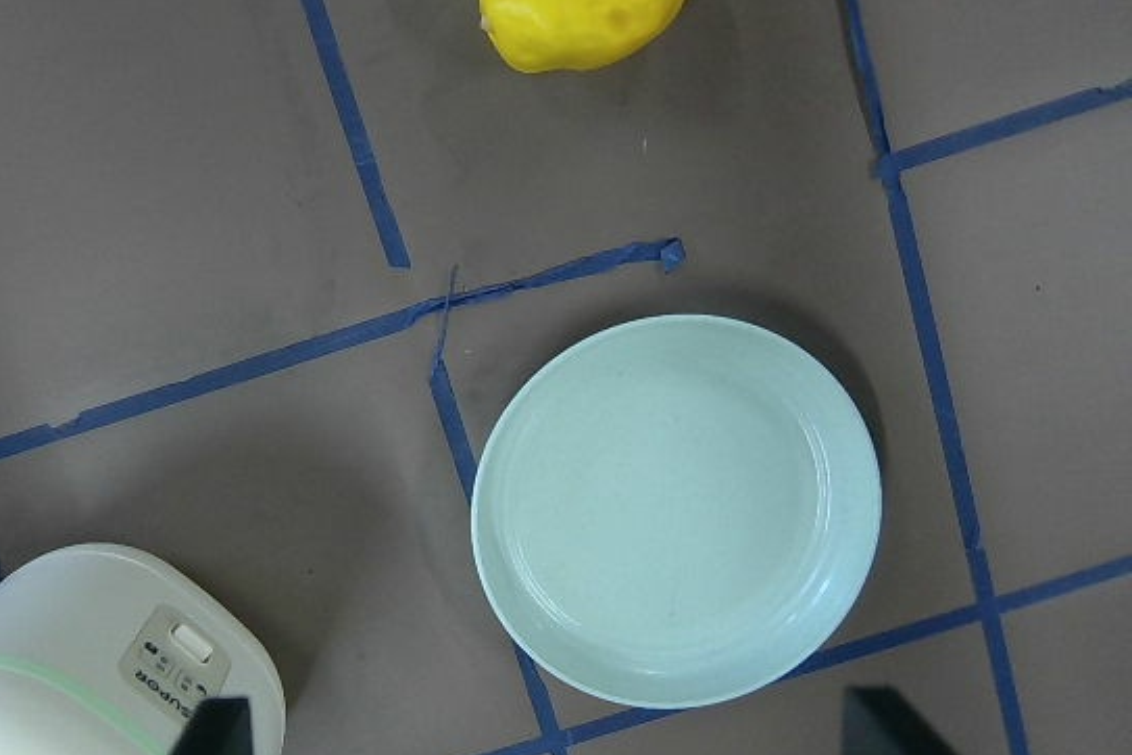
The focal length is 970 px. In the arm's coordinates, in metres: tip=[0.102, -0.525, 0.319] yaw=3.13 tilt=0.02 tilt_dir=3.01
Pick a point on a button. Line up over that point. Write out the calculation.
Button: at (184, 635)
Spot straight below the gripper: (484, 409)
Error right in the image: about -0.129 m
Error up in the image: about -0.082 m
Image right, in the arm's axes = (cos(yaw), sin(yaw)) = (cos(3.13), sin(3.13)) = (-1.000, 0.012)
Image up, in the arm's axes = (-sin(yaw), cos(yaw)) = (-0.012, -1.000)
Move = error right * image right + error up * image up = -0.129 * (-1.000, 0.012) + (-0.082) * (-0.012, -1.000) = (0.130, 0.080) m
Goal = tip + move = (0.102, -0.525) + (0.130, 0.080) = (0.232, -0.445) m
Length of the move = sqrt(0.130^2 + 0.080^2) = 0.153 m
Lined up before moving (within 0.02 m)? 0.153 >= 0.02, so no
